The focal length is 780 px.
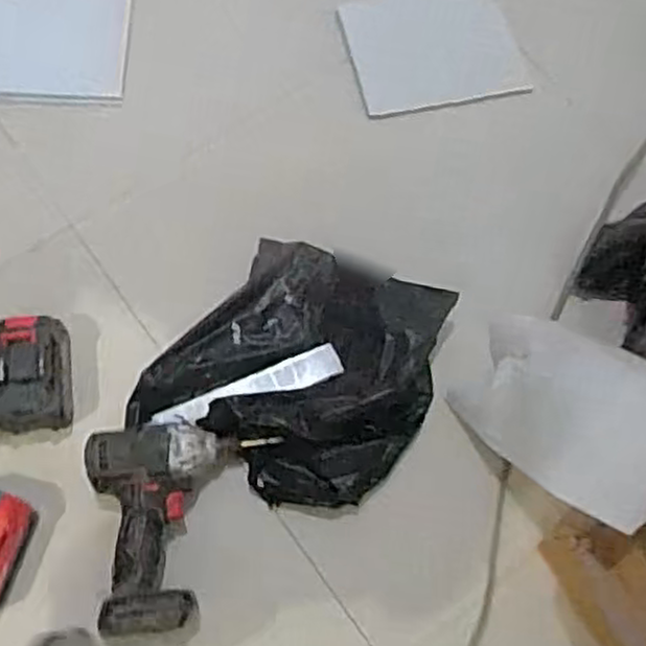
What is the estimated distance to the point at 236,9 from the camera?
3.347 feet

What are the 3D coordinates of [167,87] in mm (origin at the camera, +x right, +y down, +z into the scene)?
(-194, -295, 976)

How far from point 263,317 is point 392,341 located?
145 mm

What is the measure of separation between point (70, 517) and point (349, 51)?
2.171 ft

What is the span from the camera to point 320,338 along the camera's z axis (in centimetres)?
84.4

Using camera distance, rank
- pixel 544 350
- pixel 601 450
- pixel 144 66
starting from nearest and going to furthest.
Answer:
pixel 601 450
pixel 544 350
pixel 144 66

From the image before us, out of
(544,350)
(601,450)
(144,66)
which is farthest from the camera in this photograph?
(144,66)

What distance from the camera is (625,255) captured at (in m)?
0.86

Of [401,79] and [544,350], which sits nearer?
[544,350]

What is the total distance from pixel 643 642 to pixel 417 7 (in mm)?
800

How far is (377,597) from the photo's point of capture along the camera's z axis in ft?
2.54

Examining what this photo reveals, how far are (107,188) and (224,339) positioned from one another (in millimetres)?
269

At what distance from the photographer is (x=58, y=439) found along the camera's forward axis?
0.82m

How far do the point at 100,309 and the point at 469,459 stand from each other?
43.7 centimetres

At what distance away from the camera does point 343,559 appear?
78.7 cm

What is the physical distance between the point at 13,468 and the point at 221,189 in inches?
16.12

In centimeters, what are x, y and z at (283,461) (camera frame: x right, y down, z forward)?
(-4.1, 14.5, 80.4)

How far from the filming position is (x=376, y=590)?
777 mm

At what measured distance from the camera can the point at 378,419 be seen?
0.80 m

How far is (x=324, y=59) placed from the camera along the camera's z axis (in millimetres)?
1008

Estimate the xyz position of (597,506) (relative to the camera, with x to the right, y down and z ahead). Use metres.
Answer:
(0.250, 0.168, 0.709)

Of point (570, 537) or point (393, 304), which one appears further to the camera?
point (393, 304)
